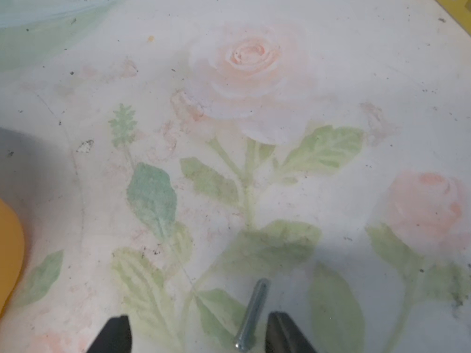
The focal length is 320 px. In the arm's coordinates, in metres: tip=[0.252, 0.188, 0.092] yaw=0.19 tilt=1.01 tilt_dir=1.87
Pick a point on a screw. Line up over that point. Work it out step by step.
Screw: at (252, 315)
Spot straight below the gripper: (218, 337)
Offset right in the picture ≈ 0.019 m
Offset up in the picture ≈ 0.010 m
Picture right, in the arm's axes = (cos(yaw), sin(yaw)) = (cos(0.19), sin(0.19)) = (0.982, 0.189)
Picture up, in the arm's axes = (-sin(yaw), cos(yaw)) = (-0.189, 0.982)
Move = offset right * picture right + offset up * picture up = 0.019 * (0.982, 0.189) + 0.010 * (-0.189, 0.982) = (0.017, 0.013) m
New position = tip + move = (0.252, 0.188) + (0.017, 0.013) = (0.269, 0.201) m
Length of the move = sqrt(0.017^2 + 0.013^2) = 0.021 m
Lined up before moving (within 0.02 m)? 0.021 >= 0.02, so no
